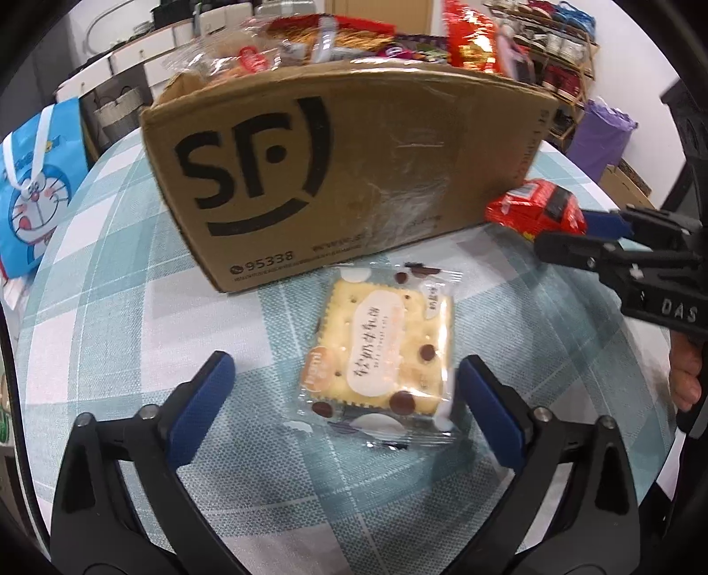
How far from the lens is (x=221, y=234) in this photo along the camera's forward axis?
0.129 metres

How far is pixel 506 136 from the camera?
136mm

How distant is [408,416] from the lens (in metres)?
0.108

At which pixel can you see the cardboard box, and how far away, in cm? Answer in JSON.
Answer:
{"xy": [354, 177], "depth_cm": 13.0}

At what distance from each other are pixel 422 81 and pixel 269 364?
16.7 centimetres

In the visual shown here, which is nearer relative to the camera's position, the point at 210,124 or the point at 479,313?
the point at 210,124

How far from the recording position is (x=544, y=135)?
0.473ft

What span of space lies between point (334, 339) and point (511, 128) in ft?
0.551

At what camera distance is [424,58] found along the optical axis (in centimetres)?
13.7

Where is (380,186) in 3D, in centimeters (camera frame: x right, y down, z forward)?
(1.9, -4.9, 14.1)

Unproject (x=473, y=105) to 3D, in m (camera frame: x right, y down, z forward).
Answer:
(0.067, -0.091, 0.112)

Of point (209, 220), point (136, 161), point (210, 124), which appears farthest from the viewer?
point (136, 161)

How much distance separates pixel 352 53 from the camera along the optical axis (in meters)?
0.143

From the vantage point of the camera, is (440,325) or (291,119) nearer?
(291,119)

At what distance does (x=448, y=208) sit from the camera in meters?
0.178

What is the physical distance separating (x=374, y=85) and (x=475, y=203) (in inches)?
5.11

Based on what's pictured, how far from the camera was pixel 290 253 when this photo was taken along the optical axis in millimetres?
160

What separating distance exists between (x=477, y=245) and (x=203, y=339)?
8.41 inches
